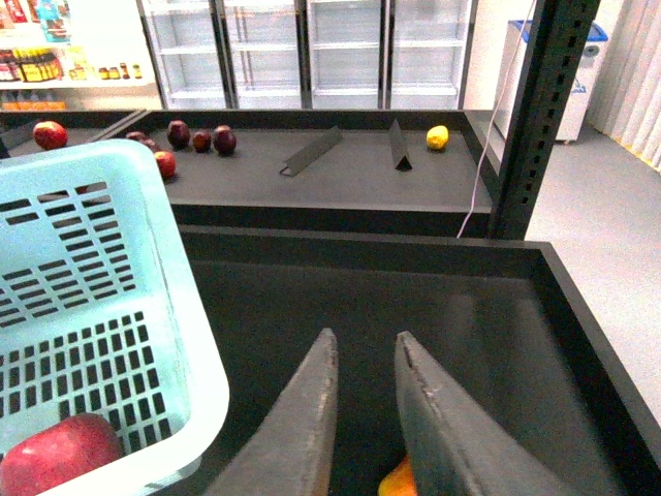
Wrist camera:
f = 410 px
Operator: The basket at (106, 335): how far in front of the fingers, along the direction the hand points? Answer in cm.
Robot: The basket at (106, 335) lies ahead of the gripper tips, along the gripper axis, by 25.3 cm.
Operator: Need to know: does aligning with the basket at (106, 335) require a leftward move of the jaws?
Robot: yes
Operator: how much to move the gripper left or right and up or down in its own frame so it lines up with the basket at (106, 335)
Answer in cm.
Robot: The in-plane displacement from the gripper axis to the basket at (106, 335) amounts to 24.5 cm to the left and 22.1 cm down.
